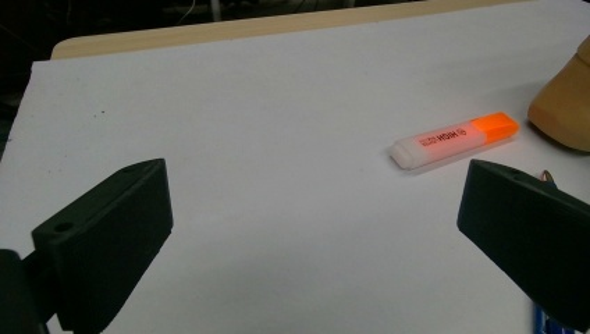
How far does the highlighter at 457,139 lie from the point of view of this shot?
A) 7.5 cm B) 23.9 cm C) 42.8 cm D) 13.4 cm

B

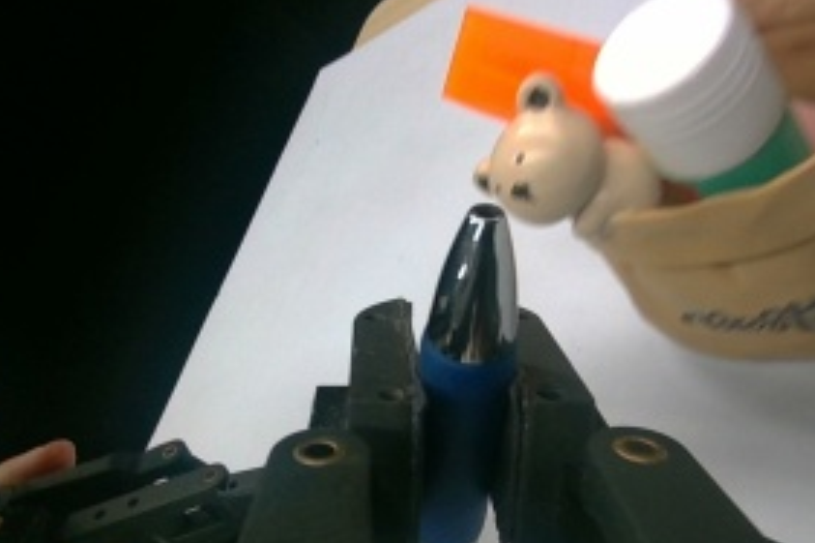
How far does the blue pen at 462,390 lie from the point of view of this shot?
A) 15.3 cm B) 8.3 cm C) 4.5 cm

B

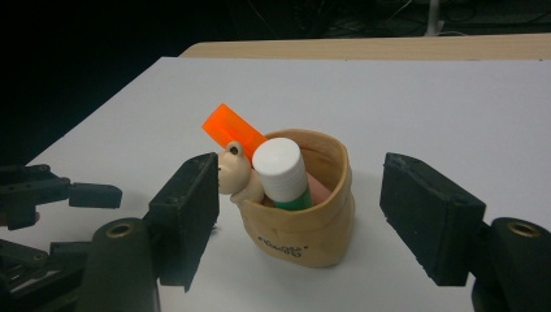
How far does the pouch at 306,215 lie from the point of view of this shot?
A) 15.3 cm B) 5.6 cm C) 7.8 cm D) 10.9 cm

A

